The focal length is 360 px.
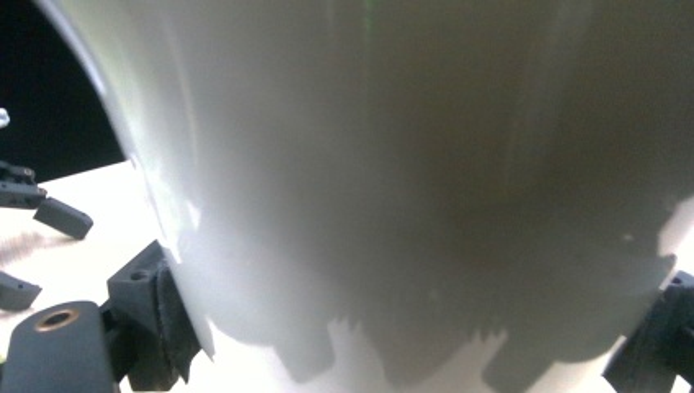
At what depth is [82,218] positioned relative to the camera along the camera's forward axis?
307mm

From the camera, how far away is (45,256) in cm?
29.8

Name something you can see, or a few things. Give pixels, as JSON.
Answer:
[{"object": "white jug wall", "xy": [426, 164]}]

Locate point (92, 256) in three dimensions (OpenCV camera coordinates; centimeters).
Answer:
(-21.5, 5.1, 29.9)

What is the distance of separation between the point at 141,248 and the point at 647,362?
13.37 inches

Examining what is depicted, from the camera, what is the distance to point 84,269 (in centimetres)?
28.5

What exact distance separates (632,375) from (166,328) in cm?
9.2

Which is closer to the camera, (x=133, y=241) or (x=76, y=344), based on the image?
(x=76, y=344)

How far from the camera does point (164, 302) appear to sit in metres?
0.07

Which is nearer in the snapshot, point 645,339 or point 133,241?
point 645,339

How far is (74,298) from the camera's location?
257 mm

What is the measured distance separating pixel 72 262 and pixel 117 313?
0.29 metres

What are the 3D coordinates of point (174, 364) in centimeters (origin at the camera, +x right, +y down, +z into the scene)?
(-3.5, 3.4, 7.2)

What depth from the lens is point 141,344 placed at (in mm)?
70

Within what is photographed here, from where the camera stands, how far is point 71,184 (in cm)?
40.2

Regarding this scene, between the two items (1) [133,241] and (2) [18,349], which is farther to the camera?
(1) [133,241]

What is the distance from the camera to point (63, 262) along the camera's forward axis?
292 mm

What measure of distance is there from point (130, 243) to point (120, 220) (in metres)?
0.04
